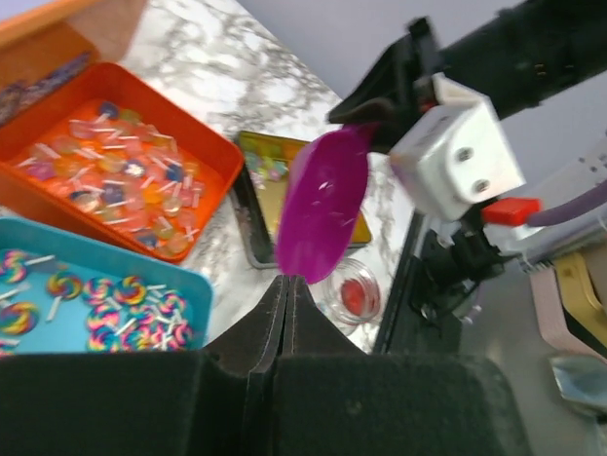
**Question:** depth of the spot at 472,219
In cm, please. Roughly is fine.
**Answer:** about 18 cm

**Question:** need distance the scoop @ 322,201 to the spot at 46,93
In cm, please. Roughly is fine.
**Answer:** about 27 cm

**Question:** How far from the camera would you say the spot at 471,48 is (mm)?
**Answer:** about 218 mm

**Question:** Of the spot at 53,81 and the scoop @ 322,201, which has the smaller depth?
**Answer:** the scoop @ 322,201

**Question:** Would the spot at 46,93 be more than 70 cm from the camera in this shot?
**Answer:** no

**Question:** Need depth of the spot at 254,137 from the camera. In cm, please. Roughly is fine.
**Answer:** about 50 cm

